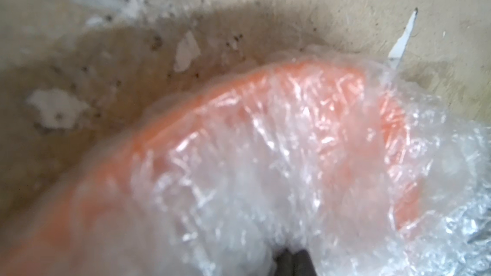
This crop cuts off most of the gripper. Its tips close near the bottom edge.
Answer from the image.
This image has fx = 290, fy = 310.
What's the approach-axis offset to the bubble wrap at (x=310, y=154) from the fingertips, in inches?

The approach-axis offset between the TCP and the bubble wrap at (x=310, y=154) is 0.4 inches.

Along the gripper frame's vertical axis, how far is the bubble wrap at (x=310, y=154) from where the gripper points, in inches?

For the arm to point straight at the bubble wrap at (x=310, y=154), its up/down shift in the gripper frame is 1.4 inches up.

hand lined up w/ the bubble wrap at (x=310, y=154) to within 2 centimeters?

no

